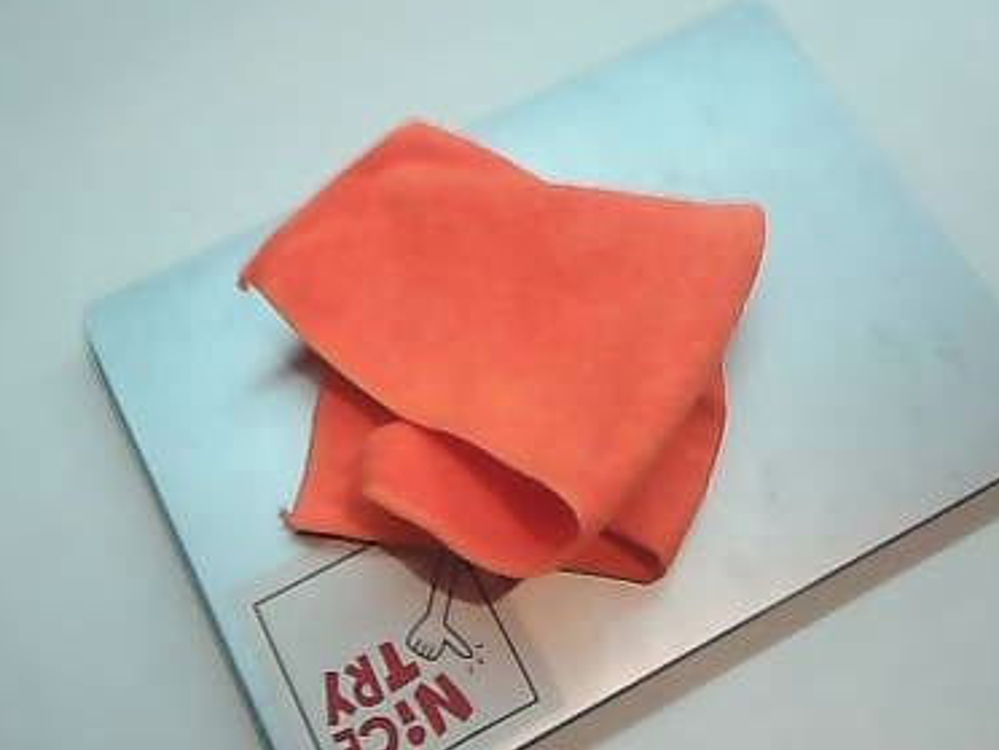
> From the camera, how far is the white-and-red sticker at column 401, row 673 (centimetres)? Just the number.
43.7
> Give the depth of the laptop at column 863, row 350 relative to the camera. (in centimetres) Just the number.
47.9
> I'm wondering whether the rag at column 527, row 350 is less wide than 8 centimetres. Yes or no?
No
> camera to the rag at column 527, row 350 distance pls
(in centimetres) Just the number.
43.7
